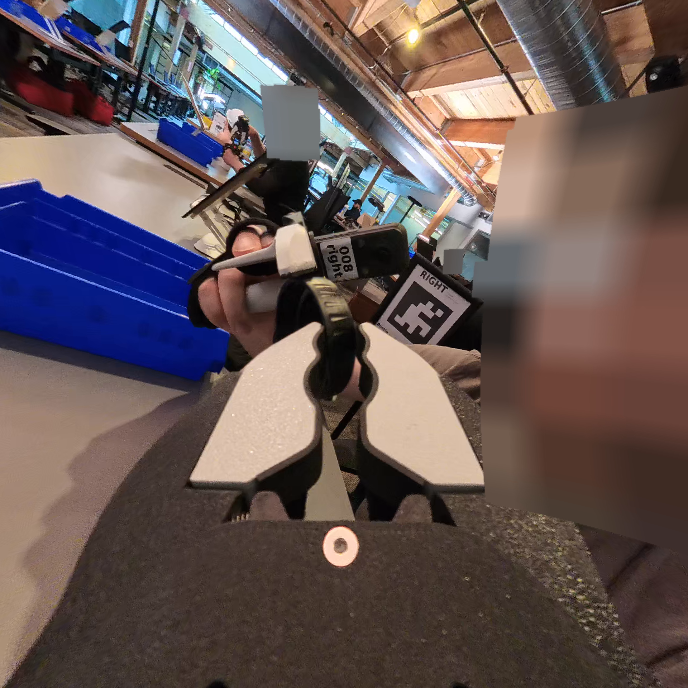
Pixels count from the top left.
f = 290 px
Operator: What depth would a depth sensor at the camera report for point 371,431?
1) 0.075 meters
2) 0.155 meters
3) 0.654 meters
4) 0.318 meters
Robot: 1
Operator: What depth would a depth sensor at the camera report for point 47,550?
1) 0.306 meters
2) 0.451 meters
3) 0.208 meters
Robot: 3
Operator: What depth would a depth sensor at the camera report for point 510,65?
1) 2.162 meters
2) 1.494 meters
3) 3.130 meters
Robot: 3
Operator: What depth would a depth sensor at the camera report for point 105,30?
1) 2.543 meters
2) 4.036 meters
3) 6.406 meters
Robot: 2
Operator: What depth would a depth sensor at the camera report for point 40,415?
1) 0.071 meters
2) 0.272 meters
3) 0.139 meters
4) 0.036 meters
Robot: 2
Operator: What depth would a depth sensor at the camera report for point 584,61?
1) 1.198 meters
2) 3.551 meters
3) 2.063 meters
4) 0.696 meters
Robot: 3
